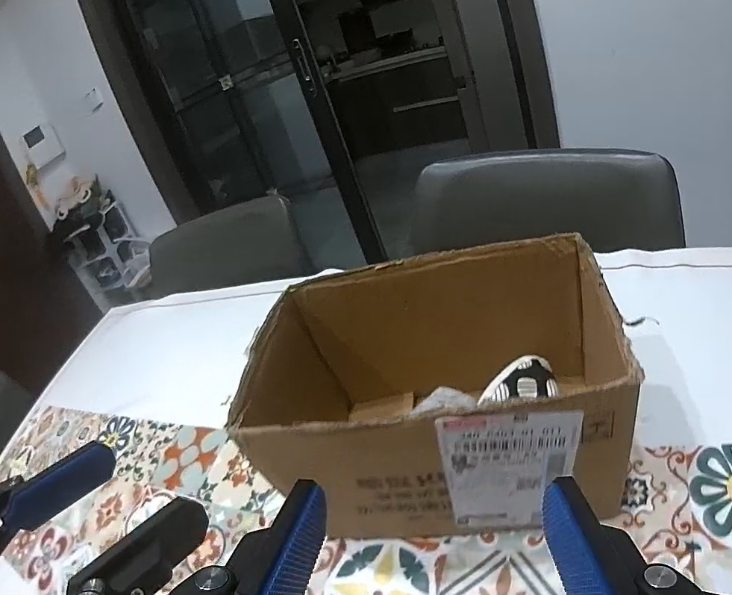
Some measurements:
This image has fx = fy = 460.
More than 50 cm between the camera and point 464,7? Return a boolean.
True

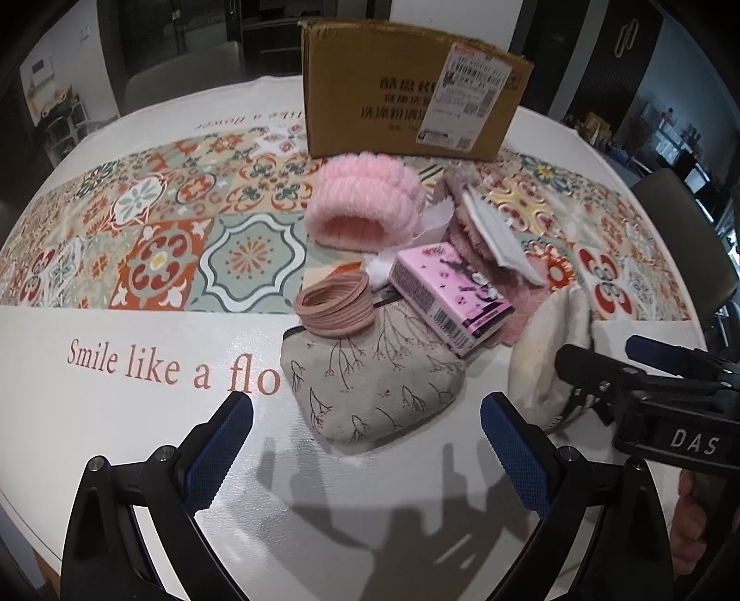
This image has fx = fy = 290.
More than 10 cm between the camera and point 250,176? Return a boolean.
True

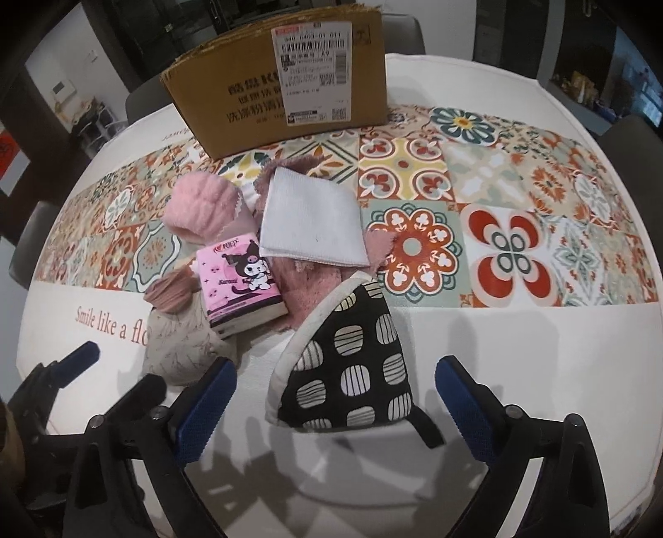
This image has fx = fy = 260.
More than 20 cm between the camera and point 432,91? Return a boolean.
True

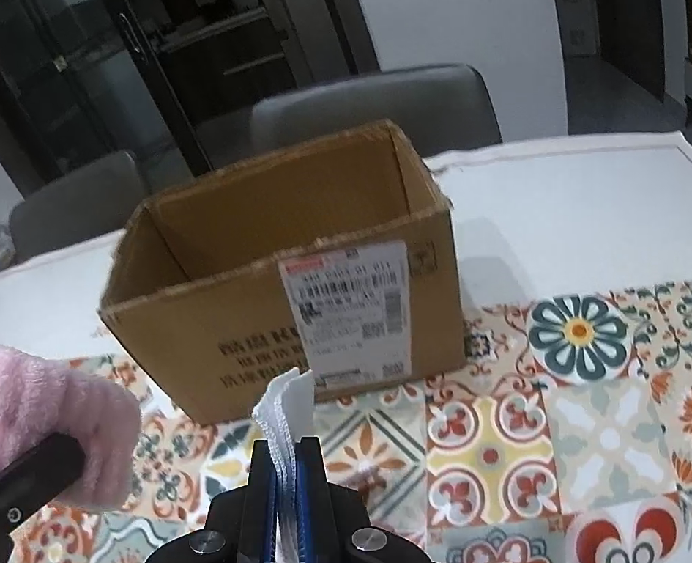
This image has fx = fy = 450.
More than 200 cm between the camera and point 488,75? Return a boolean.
False

